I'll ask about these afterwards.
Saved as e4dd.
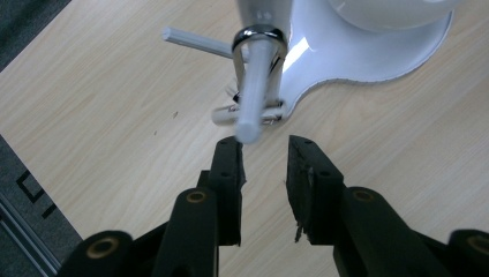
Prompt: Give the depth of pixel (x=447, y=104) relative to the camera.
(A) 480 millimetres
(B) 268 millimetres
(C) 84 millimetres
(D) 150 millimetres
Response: B

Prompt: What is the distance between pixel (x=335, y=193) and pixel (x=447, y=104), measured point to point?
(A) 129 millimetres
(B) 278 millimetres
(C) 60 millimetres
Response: B

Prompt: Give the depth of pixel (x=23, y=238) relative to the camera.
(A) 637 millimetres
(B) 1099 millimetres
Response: B

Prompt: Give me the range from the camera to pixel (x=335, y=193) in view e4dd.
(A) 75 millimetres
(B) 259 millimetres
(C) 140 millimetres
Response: A

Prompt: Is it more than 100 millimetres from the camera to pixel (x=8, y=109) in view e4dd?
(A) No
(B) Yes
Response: B

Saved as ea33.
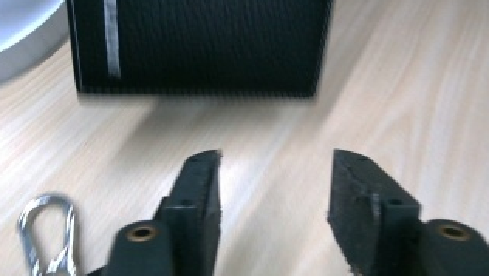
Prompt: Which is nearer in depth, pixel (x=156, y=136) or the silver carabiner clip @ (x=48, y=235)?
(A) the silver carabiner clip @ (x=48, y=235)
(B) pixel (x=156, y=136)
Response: A

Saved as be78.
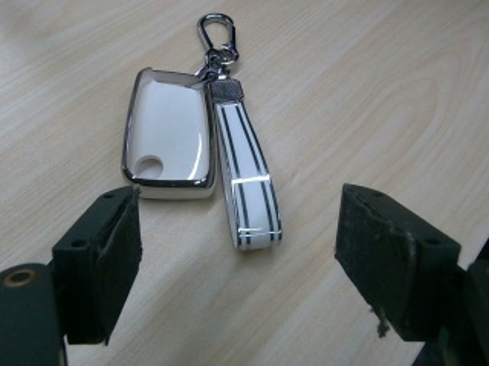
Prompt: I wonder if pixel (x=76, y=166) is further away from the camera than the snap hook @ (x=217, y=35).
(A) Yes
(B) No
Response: B

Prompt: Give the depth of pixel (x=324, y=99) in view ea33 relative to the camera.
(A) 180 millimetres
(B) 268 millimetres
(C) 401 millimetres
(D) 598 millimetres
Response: A

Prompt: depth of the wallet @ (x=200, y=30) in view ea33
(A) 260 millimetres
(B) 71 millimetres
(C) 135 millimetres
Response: C

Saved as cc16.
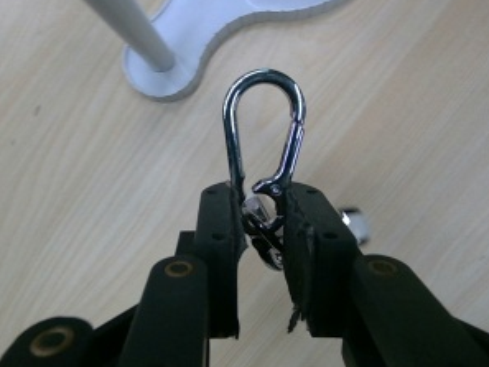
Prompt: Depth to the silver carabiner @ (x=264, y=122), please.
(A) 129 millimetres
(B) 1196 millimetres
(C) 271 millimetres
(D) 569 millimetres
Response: C

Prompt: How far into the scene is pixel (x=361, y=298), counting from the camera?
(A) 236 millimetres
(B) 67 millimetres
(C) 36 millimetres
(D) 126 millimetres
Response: B

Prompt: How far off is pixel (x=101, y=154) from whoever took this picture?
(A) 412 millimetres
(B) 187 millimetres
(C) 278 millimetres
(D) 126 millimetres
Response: C

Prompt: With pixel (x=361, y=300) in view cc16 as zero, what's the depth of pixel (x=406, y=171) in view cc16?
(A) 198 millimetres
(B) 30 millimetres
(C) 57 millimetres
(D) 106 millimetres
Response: A

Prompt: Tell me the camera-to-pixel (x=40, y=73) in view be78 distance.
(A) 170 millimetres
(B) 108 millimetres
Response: A

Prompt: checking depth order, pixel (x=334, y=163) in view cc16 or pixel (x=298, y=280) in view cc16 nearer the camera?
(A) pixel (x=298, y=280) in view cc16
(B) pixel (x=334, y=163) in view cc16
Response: A

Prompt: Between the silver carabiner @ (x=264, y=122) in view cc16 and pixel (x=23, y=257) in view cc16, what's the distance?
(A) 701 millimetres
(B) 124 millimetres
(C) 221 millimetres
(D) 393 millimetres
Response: C

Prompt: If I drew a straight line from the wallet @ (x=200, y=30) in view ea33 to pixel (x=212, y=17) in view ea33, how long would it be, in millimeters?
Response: 7 millimetres.

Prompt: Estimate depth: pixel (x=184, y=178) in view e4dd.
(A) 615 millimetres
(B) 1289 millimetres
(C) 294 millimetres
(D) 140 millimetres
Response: C

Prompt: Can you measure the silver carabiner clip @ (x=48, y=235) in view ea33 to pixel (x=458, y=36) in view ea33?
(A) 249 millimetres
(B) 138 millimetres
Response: A

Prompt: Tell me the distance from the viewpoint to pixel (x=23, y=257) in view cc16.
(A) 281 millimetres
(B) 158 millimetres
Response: A

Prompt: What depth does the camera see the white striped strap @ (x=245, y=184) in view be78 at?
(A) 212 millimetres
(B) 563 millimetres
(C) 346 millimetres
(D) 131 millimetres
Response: D

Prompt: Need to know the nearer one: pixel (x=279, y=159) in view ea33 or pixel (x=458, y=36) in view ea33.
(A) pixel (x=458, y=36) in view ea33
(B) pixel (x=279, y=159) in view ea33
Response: B

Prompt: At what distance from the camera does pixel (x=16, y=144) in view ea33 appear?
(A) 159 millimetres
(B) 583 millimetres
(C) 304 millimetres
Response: A

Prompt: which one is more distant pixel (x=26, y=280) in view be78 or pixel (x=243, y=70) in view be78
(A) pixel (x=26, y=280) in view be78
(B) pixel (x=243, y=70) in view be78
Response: B

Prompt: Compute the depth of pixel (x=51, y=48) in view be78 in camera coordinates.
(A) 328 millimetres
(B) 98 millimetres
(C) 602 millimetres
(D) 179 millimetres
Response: D

